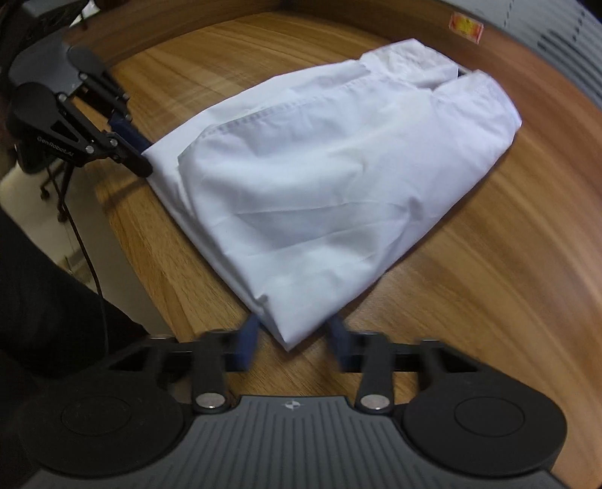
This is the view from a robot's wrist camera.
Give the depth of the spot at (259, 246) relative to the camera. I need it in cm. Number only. 15.5
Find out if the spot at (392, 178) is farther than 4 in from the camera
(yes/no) yes
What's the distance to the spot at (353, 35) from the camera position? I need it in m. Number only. 0.390
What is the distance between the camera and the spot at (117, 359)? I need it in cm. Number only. 6.9
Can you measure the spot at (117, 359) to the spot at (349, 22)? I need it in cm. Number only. 65.3
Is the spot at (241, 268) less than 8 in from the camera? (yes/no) yes
